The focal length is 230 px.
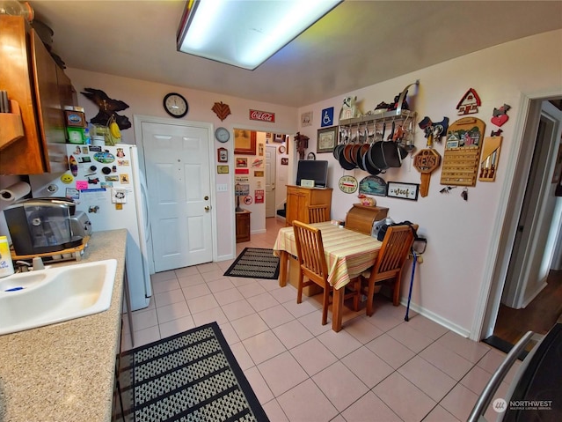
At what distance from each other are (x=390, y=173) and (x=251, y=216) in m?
3.13

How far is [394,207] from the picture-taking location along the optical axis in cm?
260

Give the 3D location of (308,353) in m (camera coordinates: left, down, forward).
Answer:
(-0.22, 1.14, 1.88)

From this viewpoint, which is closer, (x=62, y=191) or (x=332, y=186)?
(x=62, y=191)

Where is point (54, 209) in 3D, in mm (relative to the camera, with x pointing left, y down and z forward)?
(1413, -12, 1461)

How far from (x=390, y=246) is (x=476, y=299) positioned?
0.84 metres

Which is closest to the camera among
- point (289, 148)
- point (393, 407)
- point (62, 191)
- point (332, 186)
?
point (393, 407)

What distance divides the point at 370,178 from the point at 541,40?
5.23ft

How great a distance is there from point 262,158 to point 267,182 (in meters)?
1.03

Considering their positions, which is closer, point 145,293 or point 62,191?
point 62,191

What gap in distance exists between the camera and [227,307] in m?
2.46

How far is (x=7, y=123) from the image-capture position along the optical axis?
1.12 meters

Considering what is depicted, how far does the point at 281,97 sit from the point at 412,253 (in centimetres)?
257

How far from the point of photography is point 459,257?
6.96 feet

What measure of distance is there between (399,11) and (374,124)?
4.34 ft

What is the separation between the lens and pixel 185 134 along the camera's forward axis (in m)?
3.08

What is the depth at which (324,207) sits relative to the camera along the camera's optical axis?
10.8ft

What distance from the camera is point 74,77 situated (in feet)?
7.91

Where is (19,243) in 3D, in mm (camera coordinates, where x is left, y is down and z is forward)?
(1507, 187, 1347)

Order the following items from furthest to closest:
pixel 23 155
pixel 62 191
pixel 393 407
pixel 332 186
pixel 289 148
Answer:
1. pixel 289 148
2. pixel 332 186
3. pixel 62 191
4. pixel 393 407
5. pixel 23 155

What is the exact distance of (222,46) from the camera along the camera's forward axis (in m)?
1.69

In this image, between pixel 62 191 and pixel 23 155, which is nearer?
pixel 23 155

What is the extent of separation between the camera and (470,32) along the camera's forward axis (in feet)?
5.33
